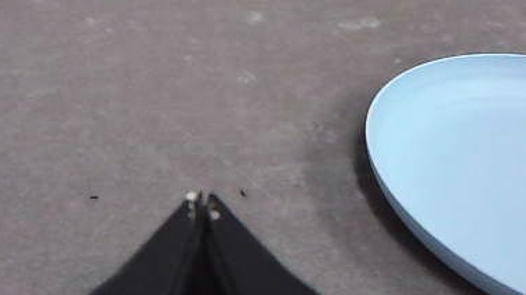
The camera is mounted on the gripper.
The wide light-blue matte plate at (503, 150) — how far ahead of the fingertips along the approach axis?
18.5 centimeters
How much lateral travel brings the tool tip in line with the wide light-blue matte plate?
15.8 centimeters to the right
